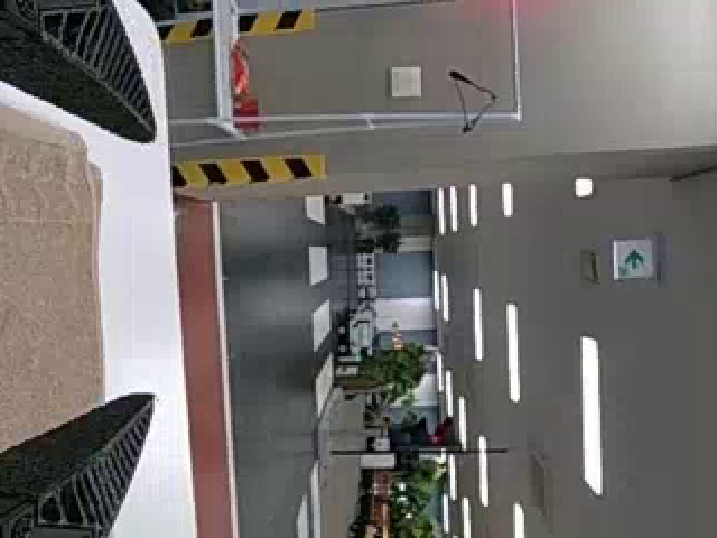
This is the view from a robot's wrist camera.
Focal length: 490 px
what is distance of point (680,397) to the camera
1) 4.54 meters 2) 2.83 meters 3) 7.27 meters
2
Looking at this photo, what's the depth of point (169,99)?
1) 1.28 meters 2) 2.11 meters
2
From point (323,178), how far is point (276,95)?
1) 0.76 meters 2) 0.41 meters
2
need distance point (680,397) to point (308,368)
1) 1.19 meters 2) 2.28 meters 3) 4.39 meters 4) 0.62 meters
3
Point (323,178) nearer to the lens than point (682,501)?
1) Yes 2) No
1
